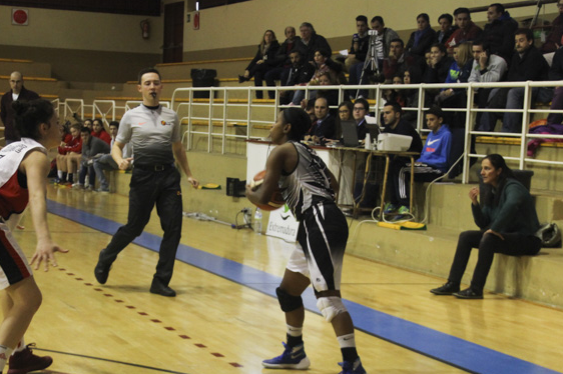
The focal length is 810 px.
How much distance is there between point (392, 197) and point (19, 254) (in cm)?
600

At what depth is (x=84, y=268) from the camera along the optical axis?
7984 millimetres

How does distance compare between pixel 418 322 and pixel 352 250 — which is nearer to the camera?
pixel 418 322

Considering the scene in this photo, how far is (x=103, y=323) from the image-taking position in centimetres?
579

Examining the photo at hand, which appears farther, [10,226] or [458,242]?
[458,242]

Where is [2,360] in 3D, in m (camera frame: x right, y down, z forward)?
(-1.39, 0.87, 4.01)

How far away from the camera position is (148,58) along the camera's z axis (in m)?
27.6

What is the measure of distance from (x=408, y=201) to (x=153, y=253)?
9.68ft

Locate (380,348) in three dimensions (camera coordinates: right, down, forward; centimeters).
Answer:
(67, 110, 550)

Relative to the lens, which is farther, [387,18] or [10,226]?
[387,18]

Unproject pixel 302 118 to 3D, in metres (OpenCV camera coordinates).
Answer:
(0.12, -0.40, 4.75)

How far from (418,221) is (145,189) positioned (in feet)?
12.4

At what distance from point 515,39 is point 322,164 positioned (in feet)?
22.7

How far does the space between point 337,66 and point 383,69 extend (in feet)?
2.33

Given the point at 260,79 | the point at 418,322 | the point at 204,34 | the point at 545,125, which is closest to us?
the point at 418,322

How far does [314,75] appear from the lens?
44.2ft

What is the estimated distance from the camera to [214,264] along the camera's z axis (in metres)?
8.48

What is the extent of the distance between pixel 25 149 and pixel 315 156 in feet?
5.47

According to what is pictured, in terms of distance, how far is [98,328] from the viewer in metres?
5.64

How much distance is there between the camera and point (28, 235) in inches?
387

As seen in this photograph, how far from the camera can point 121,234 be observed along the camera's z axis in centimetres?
695

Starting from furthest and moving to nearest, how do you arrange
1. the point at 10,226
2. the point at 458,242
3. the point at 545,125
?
the point at 545,125
the point at 458,242
the point at 10,226

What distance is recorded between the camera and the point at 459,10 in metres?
12.1
